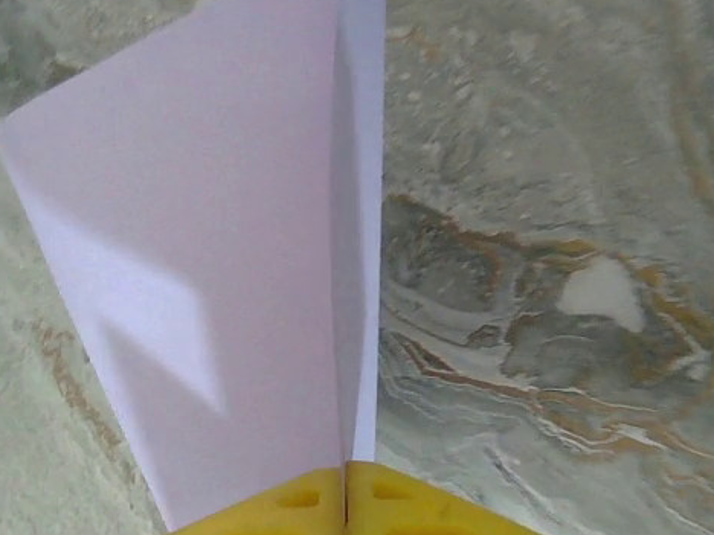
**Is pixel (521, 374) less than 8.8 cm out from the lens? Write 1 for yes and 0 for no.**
0

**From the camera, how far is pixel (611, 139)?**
16.3 cm

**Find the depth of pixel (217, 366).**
21.7 cm

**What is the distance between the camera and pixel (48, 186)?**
26.4 cm

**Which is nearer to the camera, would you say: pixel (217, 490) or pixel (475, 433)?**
Pixel (475, 433)

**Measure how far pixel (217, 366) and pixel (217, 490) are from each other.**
4.4 cm

